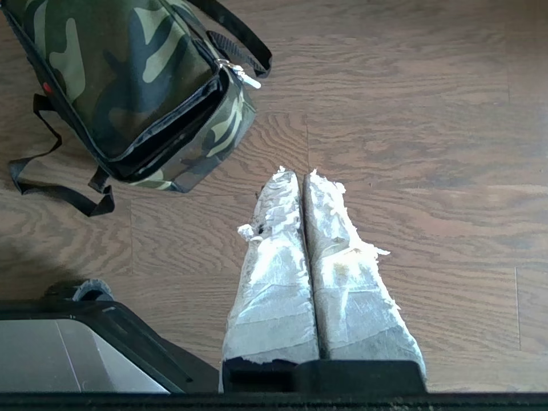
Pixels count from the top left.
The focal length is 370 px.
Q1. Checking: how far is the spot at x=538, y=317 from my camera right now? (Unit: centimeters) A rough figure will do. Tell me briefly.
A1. Close to 56cm.

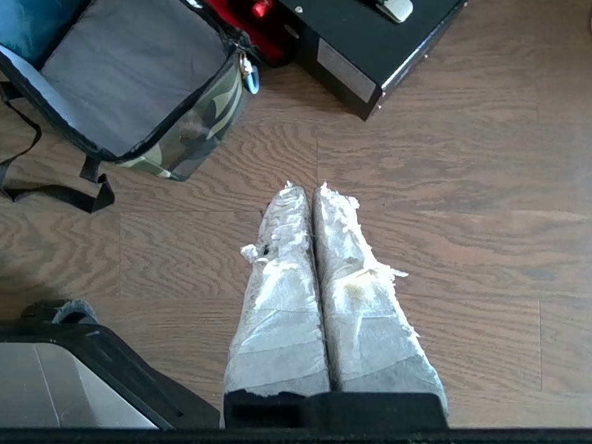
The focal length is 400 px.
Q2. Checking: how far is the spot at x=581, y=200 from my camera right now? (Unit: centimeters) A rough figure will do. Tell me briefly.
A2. Close to 59cm.

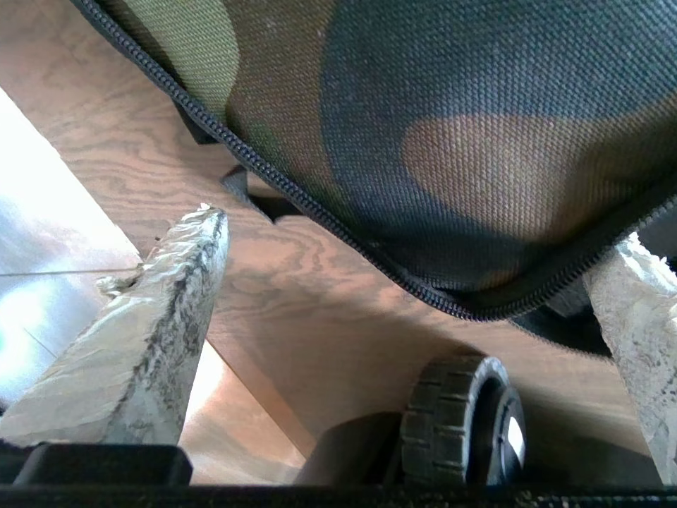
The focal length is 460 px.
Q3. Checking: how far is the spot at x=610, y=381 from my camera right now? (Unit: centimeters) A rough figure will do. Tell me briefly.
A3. Close to 34cm.

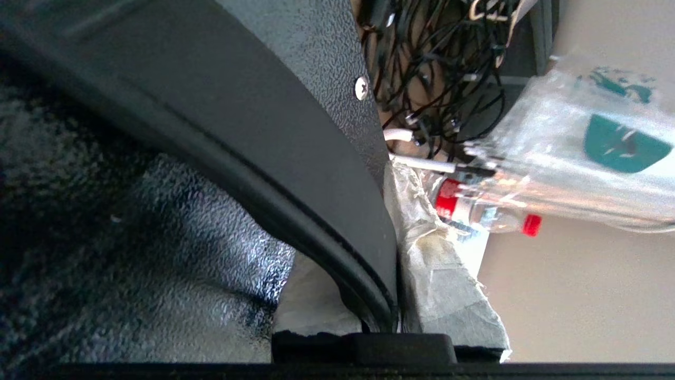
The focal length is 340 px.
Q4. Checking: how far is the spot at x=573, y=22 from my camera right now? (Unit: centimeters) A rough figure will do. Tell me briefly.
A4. Close to 58cm.

